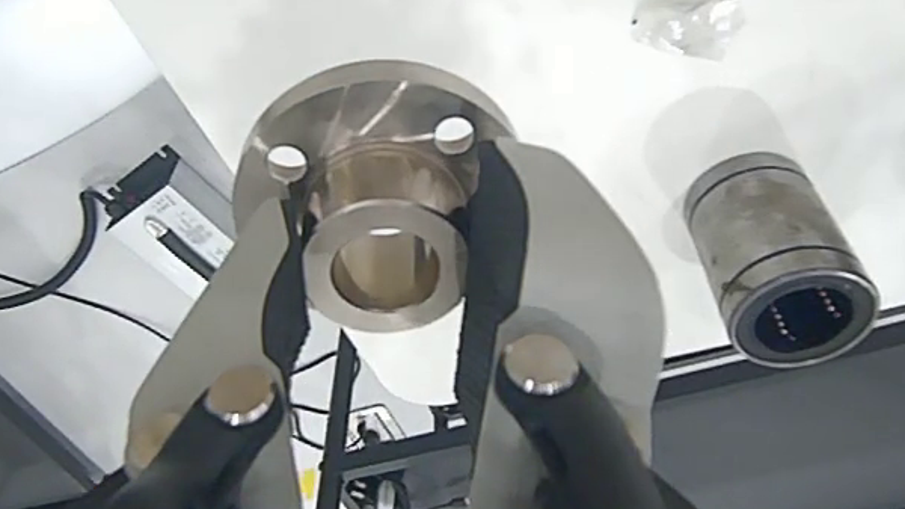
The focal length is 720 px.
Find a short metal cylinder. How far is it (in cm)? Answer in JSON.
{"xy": [756, 203], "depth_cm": 27.4}
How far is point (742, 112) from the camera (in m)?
0.283
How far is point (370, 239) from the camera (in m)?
0.132
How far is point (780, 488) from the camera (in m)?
0.779
